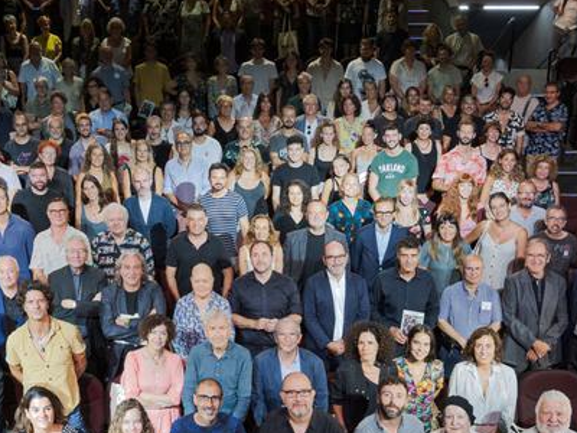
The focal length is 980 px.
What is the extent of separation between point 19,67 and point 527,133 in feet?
16.4

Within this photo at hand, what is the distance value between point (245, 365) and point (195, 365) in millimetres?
251

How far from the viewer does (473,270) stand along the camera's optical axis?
5.72 metres

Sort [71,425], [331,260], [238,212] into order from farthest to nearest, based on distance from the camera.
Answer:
[238,212]
[331,260]
[71,425]

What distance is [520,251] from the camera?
646 cm

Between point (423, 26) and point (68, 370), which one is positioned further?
point (423, 26)

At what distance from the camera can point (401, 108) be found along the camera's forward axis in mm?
9034

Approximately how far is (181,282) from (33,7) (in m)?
5.89

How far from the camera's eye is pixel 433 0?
13.4m

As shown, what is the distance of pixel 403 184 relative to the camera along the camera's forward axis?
7025 millimetres

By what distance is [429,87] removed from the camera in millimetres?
9826

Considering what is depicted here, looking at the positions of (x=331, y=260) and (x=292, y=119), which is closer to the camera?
(x=331, y=260)

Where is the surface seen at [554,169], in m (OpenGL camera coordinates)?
(1.81, 0.30, -7.15)

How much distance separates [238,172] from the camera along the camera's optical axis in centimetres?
715

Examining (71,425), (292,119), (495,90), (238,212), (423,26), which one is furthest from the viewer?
(423,26)

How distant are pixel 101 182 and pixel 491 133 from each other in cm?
309

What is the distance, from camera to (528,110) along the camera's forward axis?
9.19 metres

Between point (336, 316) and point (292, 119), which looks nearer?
point (336, 316)

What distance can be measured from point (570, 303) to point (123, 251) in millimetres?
2752

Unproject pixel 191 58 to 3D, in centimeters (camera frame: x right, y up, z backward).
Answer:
(-102, 161, -1029)

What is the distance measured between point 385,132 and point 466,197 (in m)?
0.76

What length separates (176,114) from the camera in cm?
881

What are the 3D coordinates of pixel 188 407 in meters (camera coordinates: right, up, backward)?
(-0.50, -0.95, -4.80)
